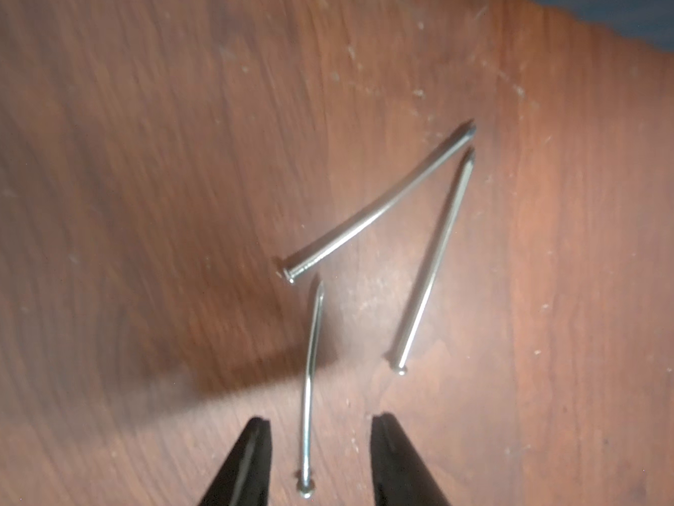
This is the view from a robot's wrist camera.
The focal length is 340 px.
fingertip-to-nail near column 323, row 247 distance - 46 millimetres
